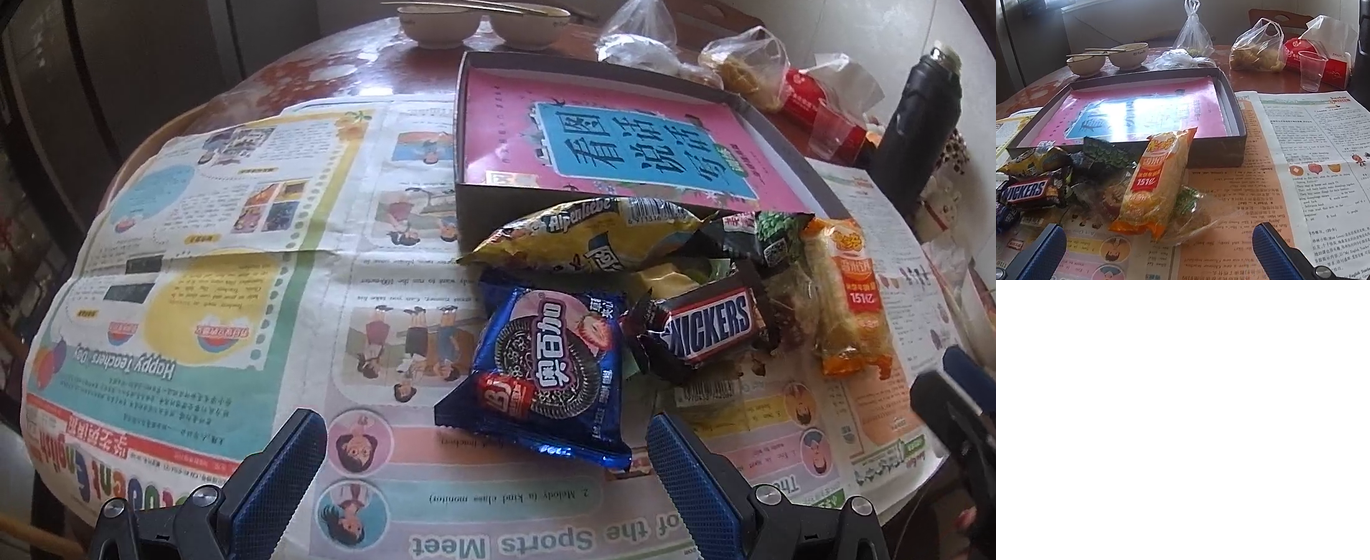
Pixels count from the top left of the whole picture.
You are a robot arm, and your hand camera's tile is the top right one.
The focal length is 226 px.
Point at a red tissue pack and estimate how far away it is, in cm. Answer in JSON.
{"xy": [1332, 66], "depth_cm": 36.5}
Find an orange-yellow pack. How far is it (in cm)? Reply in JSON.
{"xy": [1157, 189], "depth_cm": 15.4}
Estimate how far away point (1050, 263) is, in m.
0.088
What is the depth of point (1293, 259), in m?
0.073
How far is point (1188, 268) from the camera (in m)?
0.158
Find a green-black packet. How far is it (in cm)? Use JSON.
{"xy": [1104, 151], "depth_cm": 19.9}
